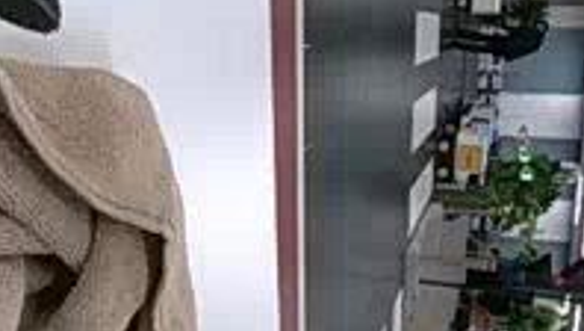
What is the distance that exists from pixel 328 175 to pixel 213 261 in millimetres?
3295

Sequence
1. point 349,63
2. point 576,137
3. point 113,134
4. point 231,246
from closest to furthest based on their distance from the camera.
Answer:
point 113,134
point 231,246
point 349,63
point 576,137

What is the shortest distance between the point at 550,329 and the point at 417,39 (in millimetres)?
6405

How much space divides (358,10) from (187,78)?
397.6 centimetres

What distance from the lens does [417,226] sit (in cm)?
741.8

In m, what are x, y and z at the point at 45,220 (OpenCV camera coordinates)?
(-0.100, 0.022, 0.263)

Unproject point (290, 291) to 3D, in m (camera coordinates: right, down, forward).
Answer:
(-0.005, 0.640, 3.235)

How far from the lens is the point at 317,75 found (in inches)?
136.49

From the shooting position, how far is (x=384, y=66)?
5145 mm

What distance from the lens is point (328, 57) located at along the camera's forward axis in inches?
145.36

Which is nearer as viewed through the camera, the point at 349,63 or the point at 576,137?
the point at 349,63

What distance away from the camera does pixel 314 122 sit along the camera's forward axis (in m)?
3.482

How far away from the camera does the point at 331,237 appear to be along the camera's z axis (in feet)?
13.006

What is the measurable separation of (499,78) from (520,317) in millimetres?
4468

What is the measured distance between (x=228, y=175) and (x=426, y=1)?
691.9 centimetres

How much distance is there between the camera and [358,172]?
4.555m

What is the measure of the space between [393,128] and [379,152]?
0.561 metres

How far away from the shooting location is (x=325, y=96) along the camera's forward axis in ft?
11.981

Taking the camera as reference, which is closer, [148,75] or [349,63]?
[148,75]

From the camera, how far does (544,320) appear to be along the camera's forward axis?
10.581 meters

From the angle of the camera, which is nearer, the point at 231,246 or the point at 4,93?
the point at 4,93

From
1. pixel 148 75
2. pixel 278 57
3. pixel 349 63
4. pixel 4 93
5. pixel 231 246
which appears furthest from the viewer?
pixel 349 63

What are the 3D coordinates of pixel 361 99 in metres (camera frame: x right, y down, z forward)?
(0.489, -0.461, 4.486)
